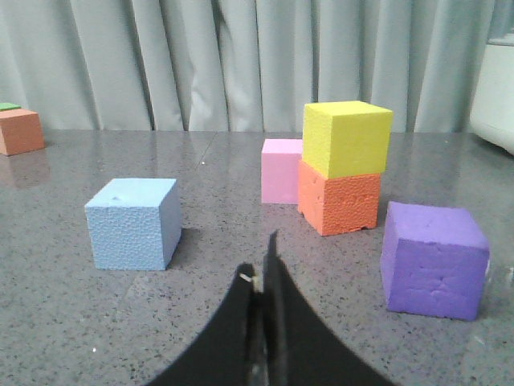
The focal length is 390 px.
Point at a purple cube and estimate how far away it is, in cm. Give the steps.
Position in the image: (434, 260)
Opposite edges: (429, 315), (440, 207)
Apparent size = √((440 − 429)² + (315 − 207)²) = 109 px
Actual size ≈ 8.0 cm
Depth = focal length × actual size / apparent size = 390 × 8.0 / 109 = 28.6 cm
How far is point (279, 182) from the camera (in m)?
0.449
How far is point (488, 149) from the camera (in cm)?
66.0
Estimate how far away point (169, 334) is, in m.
0.266
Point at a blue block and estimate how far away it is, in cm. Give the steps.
Position in the image: (134, 216)
Opposite edges: (87, 224), (181, 224)
Apparent size = 181 − 87 = 94 px
Actual size ≈ 8.4 cm
Depth = focal length × actual size / apparent size = 390 × 8.4 / 94 = 34.9 cm
